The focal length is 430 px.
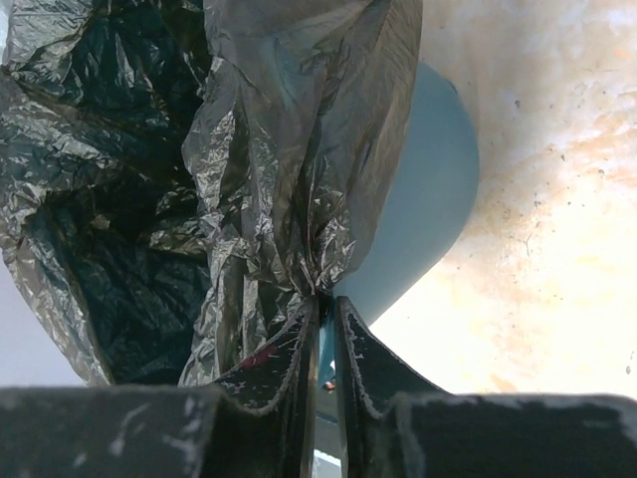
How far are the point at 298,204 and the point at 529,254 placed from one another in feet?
0.966

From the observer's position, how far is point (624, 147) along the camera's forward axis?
12.01 inches

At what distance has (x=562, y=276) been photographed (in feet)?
1.151

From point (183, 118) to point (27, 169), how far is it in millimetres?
90

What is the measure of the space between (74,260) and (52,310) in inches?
1.26

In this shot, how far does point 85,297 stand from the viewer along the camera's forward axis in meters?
0.271

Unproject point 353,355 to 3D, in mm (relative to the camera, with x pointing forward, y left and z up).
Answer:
(90, -7, -24)

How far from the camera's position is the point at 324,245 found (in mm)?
139

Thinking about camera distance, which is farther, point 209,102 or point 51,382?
point 51,382

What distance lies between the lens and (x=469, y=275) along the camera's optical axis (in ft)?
1.313

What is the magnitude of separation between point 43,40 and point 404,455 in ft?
0.827

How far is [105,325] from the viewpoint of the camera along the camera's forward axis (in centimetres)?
27.6

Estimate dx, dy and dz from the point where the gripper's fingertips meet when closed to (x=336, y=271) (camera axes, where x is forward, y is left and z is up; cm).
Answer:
(-0.8, -0.3, 1.1)

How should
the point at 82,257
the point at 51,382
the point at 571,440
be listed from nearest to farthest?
the point at 571,440
the point at 82,257
the point at 51,382

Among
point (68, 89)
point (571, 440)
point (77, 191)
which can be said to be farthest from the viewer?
point (77, 191)

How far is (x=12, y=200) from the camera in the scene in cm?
24.8

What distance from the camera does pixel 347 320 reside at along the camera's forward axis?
0.113 meters

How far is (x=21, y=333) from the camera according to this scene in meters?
0.780

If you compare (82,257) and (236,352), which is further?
(82,257)

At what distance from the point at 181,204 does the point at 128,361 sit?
10.6 cm

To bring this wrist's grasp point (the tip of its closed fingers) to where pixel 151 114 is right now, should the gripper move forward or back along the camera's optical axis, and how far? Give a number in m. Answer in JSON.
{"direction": "forward", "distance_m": 0.113}

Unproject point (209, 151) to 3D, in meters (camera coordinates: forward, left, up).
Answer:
(0.145, 0.036, 0.029)

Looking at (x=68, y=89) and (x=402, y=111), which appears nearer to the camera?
(x=402, y=111)

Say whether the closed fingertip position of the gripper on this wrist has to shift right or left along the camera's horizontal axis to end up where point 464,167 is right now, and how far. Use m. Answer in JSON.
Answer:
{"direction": "right", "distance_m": 0.105}

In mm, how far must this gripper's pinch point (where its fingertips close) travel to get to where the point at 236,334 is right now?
40

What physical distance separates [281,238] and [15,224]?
0.652 feet

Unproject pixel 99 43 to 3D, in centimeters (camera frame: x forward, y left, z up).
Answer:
(23.1, 11.5, 10.3)
